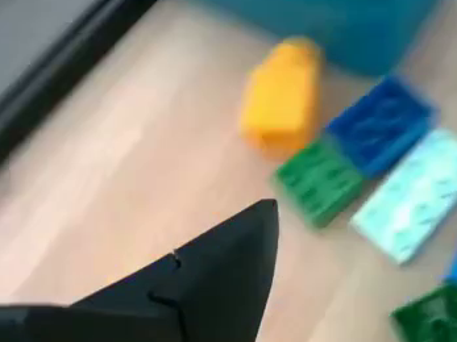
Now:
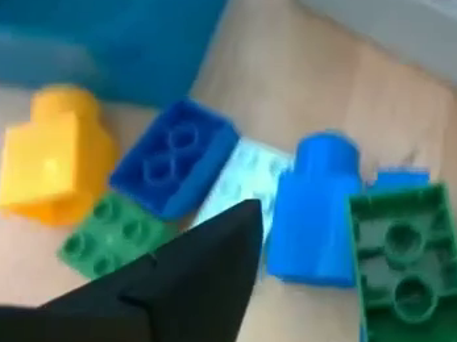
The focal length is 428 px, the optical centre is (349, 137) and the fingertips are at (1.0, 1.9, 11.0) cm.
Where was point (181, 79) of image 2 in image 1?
[391, 59]
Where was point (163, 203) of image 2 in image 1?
[367, 161]
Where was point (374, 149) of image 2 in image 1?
out of view
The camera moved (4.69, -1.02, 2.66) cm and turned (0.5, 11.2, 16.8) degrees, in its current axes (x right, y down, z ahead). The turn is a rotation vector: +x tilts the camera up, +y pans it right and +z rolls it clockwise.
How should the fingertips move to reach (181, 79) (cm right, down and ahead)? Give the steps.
Match in image 1: (391, 59)
Lens distortion: small
Without the rotation = (391, 59) rotated by (-0.5, -11.2, -16.8) degrees = (284, 66)
Disparity in x = 284 − 181 = 103 px
Pixels from centre = 284 − 349 = -65 px
Depth = (focal length × move right − pixels from centre × move ahead) / disparity = (428 × 4.69 − (-65) × 2.66) / 103 = (2007.32 − (-172.9)) / 103 = 2180.22 / 103 = 21.2 cm
Right of the camera = (x − centre x) × depth / focal length = (181 − 349) × 21.2 / 428 = -8.3 cm
Down from the camera = (y − centre y) × depth / focal length = (79 − 137) × 21.2 / 428 = -2.9 cm
From the fingertips = (right, down, depth) − fingertips = (-8.3, -2.9, 21.2) − (1.0, 1.9, 11.0) = (-9.3, -4.8, 10.2) cm
Between the fingers? no
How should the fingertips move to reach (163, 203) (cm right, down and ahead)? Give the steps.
Match in image 1: (367, 161)
Lens distortion: small
Without the rotation = (367, 161) rotated by (-0.5, -11.2, -16.8) degrees = (291, 171)
Disparity in x = 291 − 163 = 128 px
Pixels from centre = 291 − 349 = -58 px
Depth = (focal length × move right − pixels from centre × move ahead) / disparity = (428 × 4.69 − (-58) × 2.66) / 128 = (2007.32 − (-154.28)) / 128 = 2161.6 / 128 = 16.9 cm
Right of the camera = (x − centre x) × depth / focal length = (163 − 349) × 16.9 / 428 = -7.3 cm
Down from the camera = (y − centre y) × depth / focal length = (203 − 137) × 16.9 / 428 = 2.6 cm
From the fingertips = (right, down, depth) − fingertips = (-7.3, 2.6, 16.9) − (1.0, 1.9, 11.0) = (-8.3, 0.7, 5.9) cm
Between the fingers? no
